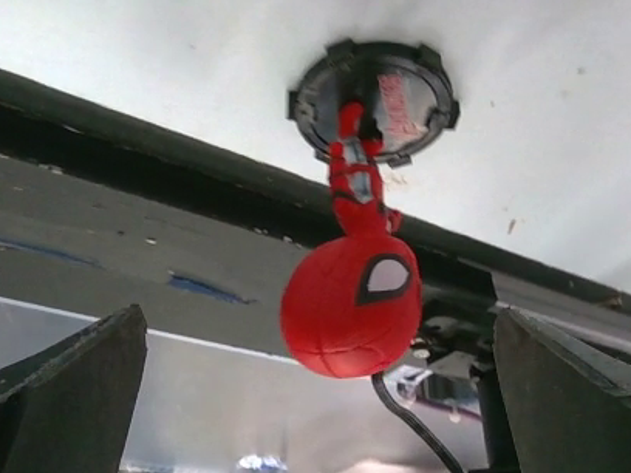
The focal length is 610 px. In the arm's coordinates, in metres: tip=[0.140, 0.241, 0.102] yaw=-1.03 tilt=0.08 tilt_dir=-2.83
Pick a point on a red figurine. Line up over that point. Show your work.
Red figurine: at (350, 314)
Going straight down, the gripper lands at: (324, 85)
Gap right in the picture ≈ 0.008 m
Gap up in the picture ≈ -0.012 m
Picture right, in the arm's axes = (cos(yaw), sin(yaw)) = (cos(-1.03), sin(-1.03)) = (0.515, -0.857)
Picture up, in the arm's axes = (-sin(yaw), cos(yaw)) = (0.857, 0.515)
Move = gap right · picture right + gap up · picture up = 0.008 · (0.515, -0.857) + (-0.012) · (0.857, 0.515) = (-0.006, -0.013) m
Target = tip + move = (0.140, 0.241) + (-0.006, -0.013) = (0.134, 0.228) m
Distance to move = √((-0.006)² + (-0.013)²) = 0.014 m
Lined up before moving (within 0.02 m)? 0.014 < 0.02, so yes
